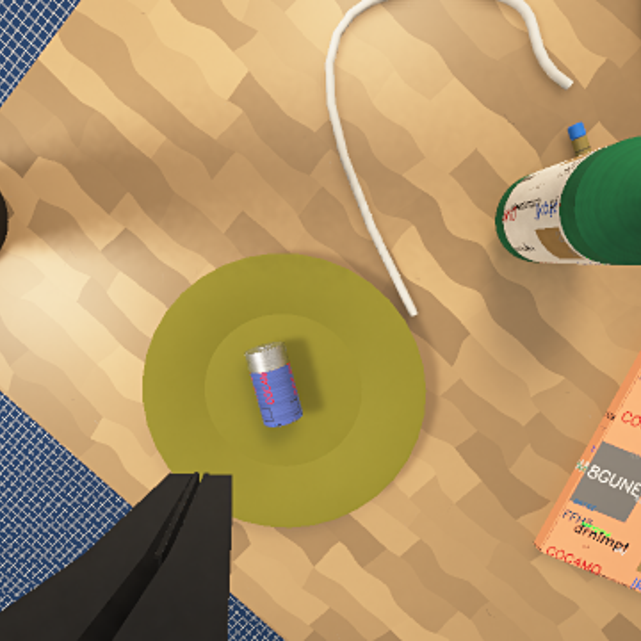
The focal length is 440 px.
the plate at 332,373 left/right of gripper: right
the bottle at 620,203 left/right of gripper: right
the surface at 134,360 left/right of gripper: left
the surface at 316,301 left/right of gripper: right
forward gap from the fingertips along the tool axis to the battery at 273,383: 24 cm
the plate at 332,373 forward offset from the gripper tips along the tool axis: 27 cm
wrist cam up-down from the gripper's centerline to the bottle at 620,203: up by 9 cm
the bottle at 620,203 camera range: 23 cm
